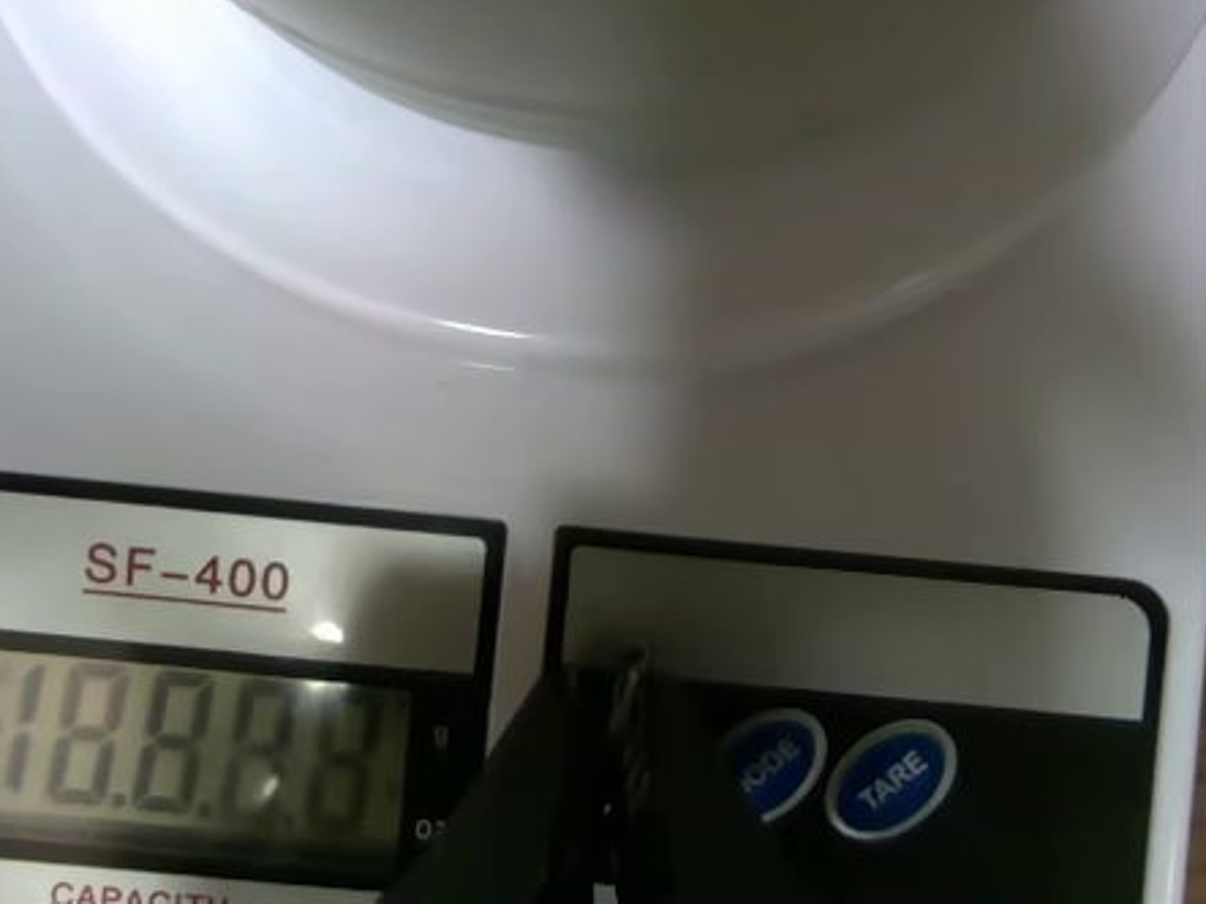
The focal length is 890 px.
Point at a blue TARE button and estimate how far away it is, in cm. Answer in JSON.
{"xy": [894, 771], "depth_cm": 9.6}
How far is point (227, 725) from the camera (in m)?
0.095
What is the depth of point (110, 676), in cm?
9.5
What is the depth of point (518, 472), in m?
0.097
